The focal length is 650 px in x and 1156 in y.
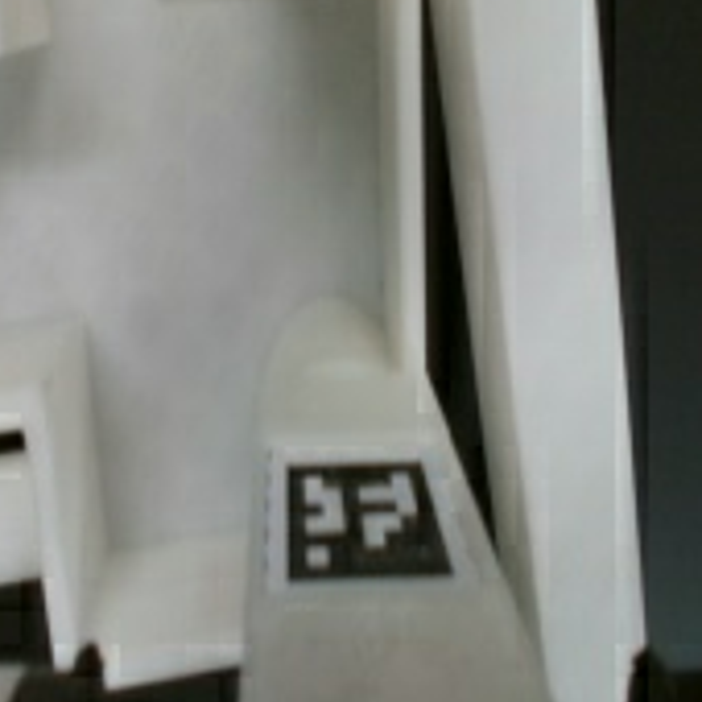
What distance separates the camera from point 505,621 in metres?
0.075

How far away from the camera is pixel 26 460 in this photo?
0.418 feet

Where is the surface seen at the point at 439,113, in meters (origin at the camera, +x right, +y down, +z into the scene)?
(0.018, -0.027, 0.134)

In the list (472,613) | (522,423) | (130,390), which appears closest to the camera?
(472,613)

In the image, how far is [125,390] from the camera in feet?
0.457

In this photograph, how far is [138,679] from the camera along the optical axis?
125 millimetres

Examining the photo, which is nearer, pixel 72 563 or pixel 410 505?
pixel 410 505

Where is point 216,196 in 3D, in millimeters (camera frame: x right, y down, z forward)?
(-28, -18, 135)

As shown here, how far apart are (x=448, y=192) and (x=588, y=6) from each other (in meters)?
0.037

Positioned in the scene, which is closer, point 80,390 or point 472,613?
point 472,613

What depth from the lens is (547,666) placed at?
0.416 ft

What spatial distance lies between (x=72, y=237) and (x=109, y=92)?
0.061 ft

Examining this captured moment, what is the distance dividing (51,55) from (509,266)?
0.298 ft

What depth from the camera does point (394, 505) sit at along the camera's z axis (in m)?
0.087

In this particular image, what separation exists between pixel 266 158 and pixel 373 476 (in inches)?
2.56

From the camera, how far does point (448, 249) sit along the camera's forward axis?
0.140 meters

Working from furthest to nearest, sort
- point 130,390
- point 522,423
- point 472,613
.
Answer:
1. point 130,390
2. point 522,423
3. point 472,613

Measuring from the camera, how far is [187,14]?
0.423 ft

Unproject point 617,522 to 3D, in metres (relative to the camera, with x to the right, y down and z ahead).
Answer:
(0.049, 0.018, 0.122)

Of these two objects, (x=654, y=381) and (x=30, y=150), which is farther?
(x=654, y=381)

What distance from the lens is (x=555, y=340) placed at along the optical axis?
11.7 centimetres

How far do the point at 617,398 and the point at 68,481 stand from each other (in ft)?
0.340
